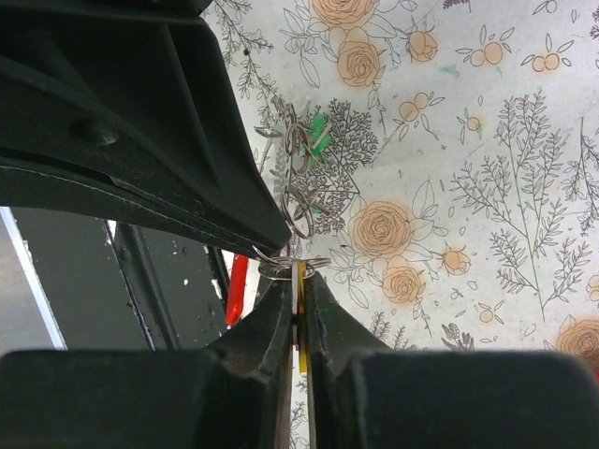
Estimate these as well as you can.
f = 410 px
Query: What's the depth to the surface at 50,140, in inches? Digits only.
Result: 3.2
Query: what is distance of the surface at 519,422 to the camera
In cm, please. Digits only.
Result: 2.9
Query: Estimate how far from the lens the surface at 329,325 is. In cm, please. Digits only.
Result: 9.1
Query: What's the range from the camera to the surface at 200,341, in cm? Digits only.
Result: 28.7
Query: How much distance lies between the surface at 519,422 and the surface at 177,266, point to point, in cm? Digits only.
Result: 26.7
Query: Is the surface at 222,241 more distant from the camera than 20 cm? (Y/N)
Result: N
